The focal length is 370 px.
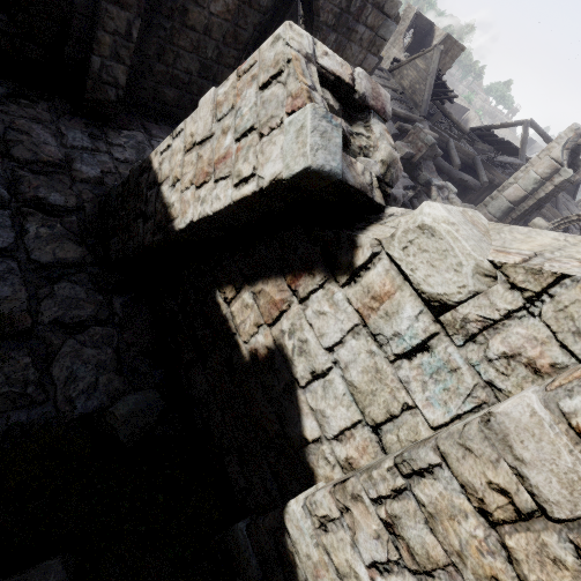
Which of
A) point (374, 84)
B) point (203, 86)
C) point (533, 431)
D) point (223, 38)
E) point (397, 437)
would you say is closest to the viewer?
point (533, 431)

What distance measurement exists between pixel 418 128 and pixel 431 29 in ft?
129

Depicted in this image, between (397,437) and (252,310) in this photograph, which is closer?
(397,437)

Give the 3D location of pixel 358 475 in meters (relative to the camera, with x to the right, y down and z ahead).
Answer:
(0.45, 1.24, 2.63)

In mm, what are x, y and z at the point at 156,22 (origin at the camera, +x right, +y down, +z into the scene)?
(-2898, -5786, 7458)

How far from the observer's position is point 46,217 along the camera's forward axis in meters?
5.49

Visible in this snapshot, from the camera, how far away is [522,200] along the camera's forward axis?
14.1 meters

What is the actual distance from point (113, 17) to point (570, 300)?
8.30 metres

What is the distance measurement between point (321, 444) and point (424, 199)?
9.79 metres

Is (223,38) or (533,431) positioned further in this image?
(223,38)

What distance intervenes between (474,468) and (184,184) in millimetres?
3367

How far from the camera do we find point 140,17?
6.65 metres

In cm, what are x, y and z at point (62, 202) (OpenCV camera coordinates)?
(-379, -147, 583)

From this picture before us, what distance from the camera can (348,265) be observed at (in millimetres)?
2900

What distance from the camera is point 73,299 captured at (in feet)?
16.3

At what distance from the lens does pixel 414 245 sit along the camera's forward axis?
249cm

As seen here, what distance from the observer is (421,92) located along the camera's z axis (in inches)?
903

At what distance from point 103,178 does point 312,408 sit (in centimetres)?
592

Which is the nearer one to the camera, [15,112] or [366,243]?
[366,243]

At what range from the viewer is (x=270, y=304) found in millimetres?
3578

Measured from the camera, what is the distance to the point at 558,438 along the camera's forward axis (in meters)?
1.76

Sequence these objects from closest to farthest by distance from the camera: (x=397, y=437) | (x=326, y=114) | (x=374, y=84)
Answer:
(x=326, y=114) → (x=397, y=437) → (x=374, y=84)

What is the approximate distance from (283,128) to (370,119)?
1169mm
